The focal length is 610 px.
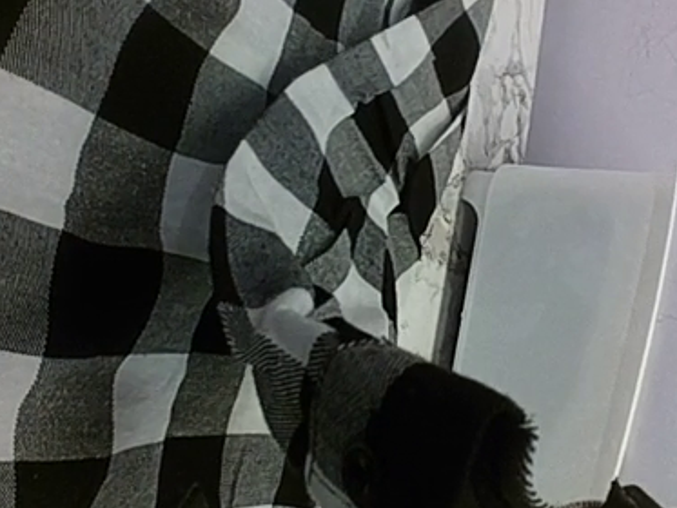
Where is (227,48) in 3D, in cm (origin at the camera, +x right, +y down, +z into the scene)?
(-4.4, -8.0, 22.8)

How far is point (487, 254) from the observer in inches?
18.38

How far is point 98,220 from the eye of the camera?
19.1 cm

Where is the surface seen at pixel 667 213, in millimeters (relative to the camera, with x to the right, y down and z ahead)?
(227, -26, 381)

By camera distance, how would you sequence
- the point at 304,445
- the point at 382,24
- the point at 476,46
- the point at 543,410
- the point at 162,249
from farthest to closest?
the point at 543,410, the point at 476,46, the point at 382,24, the point at 162,249, the point at 304,445

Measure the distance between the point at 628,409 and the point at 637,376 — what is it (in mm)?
25

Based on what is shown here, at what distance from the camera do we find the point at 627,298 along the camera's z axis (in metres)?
0.40

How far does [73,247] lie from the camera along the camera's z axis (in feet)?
0.60

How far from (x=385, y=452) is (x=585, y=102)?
662mm

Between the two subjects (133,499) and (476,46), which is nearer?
(133,499)

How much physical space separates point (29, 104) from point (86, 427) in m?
0.11

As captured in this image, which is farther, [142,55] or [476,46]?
[476,46]

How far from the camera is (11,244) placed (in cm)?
16.2

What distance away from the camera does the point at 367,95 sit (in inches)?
11.43

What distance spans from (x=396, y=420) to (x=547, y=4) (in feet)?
2.33

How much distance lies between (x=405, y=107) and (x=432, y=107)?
2.5cm

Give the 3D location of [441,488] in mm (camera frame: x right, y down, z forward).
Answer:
(14, 34, 83)

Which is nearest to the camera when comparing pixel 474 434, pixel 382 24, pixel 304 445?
pixel 474 434

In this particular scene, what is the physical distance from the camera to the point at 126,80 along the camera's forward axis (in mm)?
189

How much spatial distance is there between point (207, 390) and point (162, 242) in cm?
7.4

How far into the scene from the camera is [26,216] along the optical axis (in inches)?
6.53

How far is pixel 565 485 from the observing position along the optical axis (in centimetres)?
42.5

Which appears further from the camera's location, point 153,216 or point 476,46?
point 476,46
